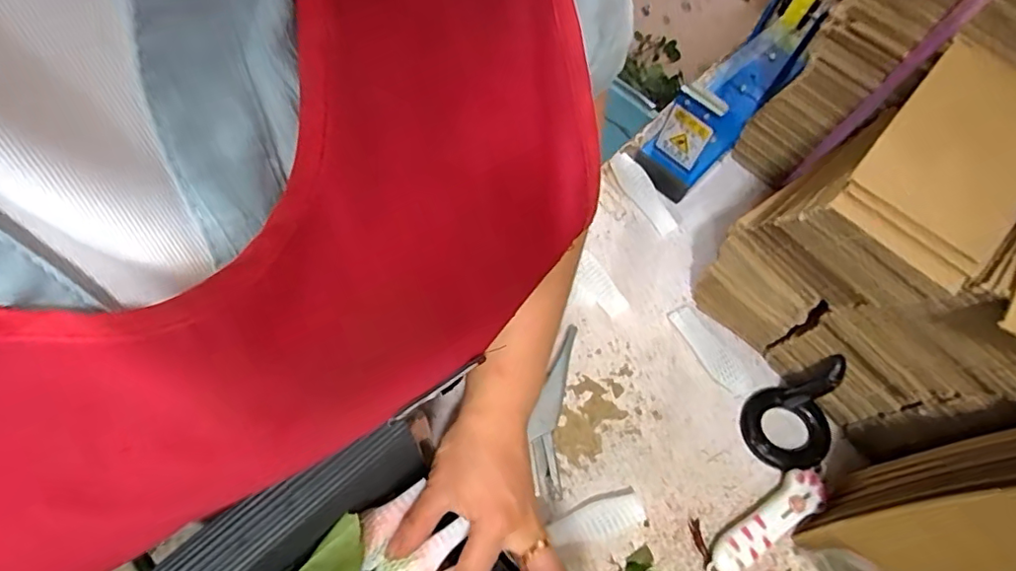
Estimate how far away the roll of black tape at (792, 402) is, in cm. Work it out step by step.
Edges: (817, 362), (817, 468)
Real size ≈ 8.4 cm
Size in pixels = 468 - 362 = 106 px
Focal length ≈ 560 px
Distance = focal length × real size / size in pixels = 560 × 8.4 / 106 = 44.4 cm
